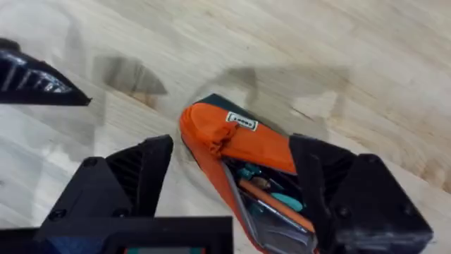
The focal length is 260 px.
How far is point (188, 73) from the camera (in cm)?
34.1
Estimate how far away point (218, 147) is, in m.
0.25
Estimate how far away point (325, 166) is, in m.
0.14
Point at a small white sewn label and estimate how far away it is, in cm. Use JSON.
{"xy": [249, 123], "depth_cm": 30.3}
